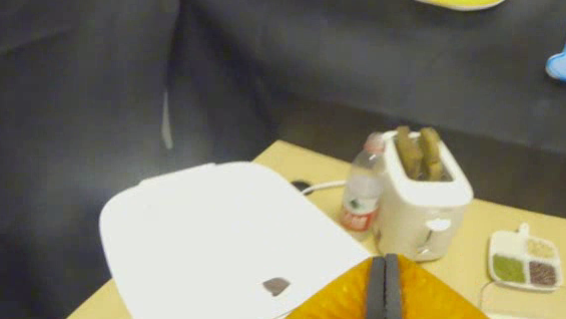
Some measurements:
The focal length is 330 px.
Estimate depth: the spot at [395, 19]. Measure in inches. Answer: About 22.8 in from the camera.
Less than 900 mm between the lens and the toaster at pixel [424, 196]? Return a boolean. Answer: true
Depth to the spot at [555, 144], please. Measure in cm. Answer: Roughly 53.4 cm.
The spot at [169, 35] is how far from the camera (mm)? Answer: Somewhere near 770 mm.
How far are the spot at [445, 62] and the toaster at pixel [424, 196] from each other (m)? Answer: Around 0.340 m.
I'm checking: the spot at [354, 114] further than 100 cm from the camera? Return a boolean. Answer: false
